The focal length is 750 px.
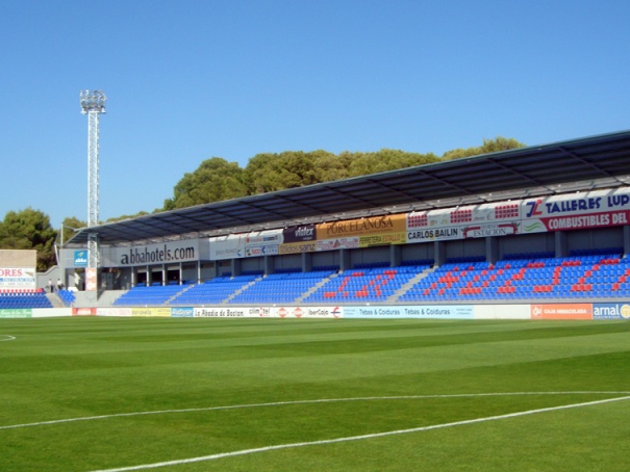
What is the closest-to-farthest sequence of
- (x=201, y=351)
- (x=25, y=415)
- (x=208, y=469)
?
1. (x=208, y=469)
2. (x=25, y=415)
3. (x=201, y=351)

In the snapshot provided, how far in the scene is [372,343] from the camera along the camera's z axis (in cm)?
2351

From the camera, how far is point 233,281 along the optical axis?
2641 inches

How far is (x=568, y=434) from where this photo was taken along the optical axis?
8263 mm

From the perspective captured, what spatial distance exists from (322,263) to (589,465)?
56.6 m

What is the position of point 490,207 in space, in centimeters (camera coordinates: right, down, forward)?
(1160, -189, 4909)

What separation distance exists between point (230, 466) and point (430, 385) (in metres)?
6.53

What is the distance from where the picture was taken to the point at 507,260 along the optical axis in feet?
163

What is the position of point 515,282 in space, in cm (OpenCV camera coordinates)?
(1222, 282, 4517)

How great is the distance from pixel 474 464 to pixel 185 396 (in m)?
6.51

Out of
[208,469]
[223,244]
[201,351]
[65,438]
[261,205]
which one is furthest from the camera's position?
[223,244]

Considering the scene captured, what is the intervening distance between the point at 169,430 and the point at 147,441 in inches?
25.9

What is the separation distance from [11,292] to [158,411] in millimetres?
69602

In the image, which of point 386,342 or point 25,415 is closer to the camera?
point 25,415

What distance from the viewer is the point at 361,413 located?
10151 mm

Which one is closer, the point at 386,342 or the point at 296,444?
the point at 296,444

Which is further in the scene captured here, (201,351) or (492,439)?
(201,351)

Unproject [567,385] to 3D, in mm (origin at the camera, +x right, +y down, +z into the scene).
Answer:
(4271, 2534, 12544)

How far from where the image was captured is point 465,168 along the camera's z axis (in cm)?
4461

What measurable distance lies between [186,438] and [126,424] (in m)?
1.40

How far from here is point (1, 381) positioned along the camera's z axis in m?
15.3

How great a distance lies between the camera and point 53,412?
1100 centimetres

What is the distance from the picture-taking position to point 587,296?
39927 millimetres
